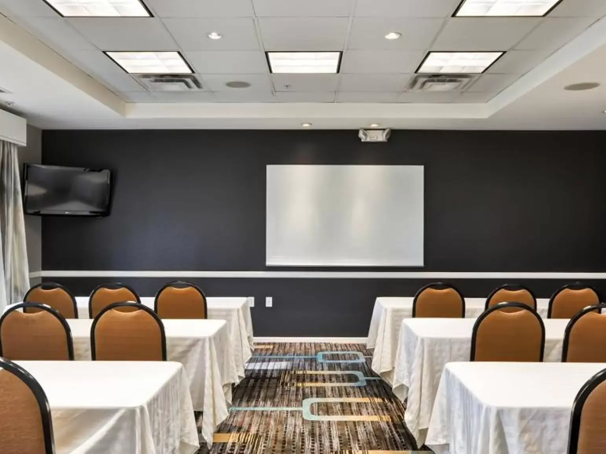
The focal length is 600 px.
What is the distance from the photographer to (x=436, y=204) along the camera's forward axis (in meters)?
7.80

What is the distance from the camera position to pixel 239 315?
5086 mm

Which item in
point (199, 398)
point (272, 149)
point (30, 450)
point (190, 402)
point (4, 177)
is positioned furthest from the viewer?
point (272, 149)

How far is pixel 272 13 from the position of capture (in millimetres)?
4156

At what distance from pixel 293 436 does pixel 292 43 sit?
2980mm

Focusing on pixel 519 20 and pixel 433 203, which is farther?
pixel 433 203

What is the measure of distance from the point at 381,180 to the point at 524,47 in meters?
3.10

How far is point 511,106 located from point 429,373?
3.82 m

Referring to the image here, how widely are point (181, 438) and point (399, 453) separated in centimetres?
152

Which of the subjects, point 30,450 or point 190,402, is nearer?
point 30,450

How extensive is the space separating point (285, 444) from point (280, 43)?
119 inches

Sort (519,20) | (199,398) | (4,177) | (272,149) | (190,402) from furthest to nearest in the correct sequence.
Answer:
(272,149) > (4,177) > (519,20) > (199,398) > (190,402)

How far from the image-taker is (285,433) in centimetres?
401

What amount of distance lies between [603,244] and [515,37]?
4231mm

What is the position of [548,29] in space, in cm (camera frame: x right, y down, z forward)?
(179, -144, 446)

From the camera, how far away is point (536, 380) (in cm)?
244

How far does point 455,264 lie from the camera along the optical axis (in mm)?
7788

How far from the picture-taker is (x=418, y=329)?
12.8 ft

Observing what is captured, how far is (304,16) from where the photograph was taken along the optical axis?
421cm

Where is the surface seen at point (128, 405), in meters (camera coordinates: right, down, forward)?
(-0.60, 0.62, 2.03)

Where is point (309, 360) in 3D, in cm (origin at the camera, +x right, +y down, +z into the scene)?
(8, 150, 659)

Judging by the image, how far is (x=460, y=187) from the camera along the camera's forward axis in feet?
25.6

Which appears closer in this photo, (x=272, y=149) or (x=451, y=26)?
(x=451, y=26)
